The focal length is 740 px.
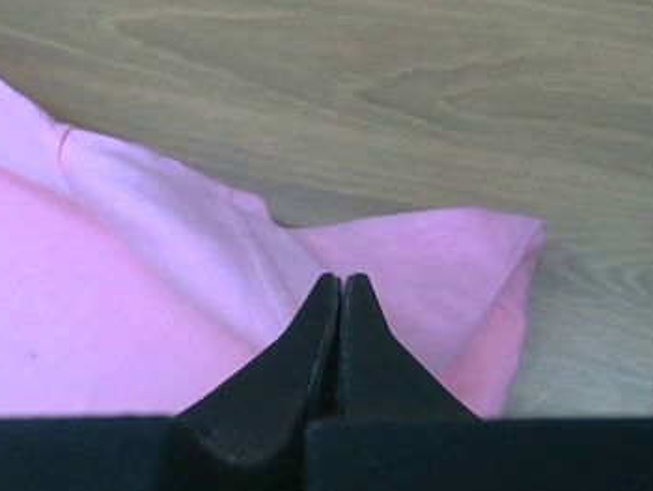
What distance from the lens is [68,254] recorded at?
347 mm

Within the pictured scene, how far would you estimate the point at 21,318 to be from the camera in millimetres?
344

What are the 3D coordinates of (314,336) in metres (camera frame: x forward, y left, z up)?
(0.111, 0.002, -0.013)

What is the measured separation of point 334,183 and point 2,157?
0.535 feet

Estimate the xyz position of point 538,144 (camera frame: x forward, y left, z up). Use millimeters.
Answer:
(314, -92, 44)

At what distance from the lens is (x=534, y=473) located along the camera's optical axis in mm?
33

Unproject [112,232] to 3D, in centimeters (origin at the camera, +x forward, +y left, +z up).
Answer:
(34.1, 9.6, 0.6)

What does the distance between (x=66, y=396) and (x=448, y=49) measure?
0.753 ft

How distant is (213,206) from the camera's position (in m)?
0.322

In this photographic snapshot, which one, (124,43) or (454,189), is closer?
(454,189)

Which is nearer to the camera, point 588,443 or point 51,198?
point 588,443

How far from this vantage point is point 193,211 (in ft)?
1.032

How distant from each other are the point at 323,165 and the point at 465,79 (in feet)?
0.246

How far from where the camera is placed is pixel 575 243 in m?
0.302

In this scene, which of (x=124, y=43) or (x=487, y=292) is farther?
(x=124, y=43)

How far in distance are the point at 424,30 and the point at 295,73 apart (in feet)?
0.209

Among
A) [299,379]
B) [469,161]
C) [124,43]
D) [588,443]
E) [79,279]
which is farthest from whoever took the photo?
[124,43]

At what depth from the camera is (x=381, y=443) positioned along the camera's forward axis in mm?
34

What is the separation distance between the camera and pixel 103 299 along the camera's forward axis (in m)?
0.338

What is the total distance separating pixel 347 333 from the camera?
11.1 cm

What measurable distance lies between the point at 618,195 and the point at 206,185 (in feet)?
0.583

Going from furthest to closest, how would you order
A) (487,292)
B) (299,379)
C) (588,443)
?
(487,292)
(299,379)
(588,443)
